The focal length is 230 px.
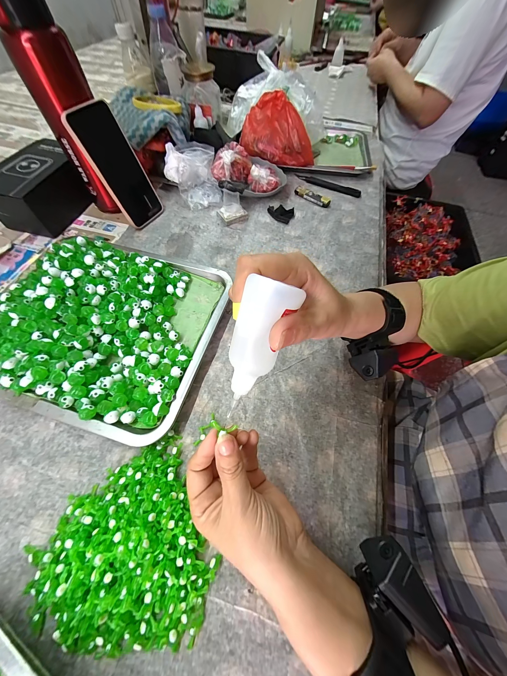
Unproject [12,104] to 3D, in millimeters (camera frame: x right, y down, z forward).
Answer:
(-676, -653, 647)

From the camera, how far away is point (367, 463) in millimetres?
255

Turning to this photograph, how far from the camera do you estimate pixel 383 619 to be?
166mm

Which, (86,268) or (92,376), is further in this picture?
(86,268)

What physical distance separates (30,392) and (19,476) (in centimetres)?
8.7

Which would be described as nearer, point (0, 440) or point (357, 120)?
point (0, 440)

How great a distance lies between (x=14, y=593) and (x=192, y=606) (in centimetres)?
15.7

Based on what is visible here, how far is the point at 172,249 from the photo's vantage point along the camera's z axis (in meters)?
0.411

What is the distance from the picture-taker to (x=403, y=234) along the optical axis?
752mm

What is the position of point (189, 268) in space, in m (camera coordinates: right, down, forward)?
(-0.102, -0.110, 0.367)

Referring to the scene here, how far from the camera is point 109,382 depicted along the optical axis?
10.68 inches

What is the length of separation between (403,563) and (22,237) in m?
0.670

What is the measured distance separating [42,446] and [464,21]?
1210mm

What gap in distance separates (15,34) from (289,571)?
611 mm

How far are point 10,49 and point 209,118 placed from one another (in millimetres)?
350

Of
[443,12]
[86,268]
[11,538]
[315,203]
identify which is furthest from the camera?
[443,12]

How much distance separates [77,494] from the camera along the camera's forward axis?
0.771ft

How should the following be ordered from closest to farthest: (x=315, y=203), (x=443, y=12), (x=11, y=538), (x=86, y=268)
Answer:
(x=11, y=538) → (x=86, y=268) → (x=315, y=203) → (x=443, y=12)

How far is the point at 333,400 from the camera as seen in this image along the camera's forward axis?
288 mm

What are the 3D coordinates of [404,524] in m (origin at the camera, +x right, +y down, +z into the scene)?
(0.185, 0.230, 0.284)

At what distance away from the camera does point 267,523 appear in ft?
0.532

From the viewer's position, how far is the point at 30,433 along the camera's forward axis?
0.864 ft
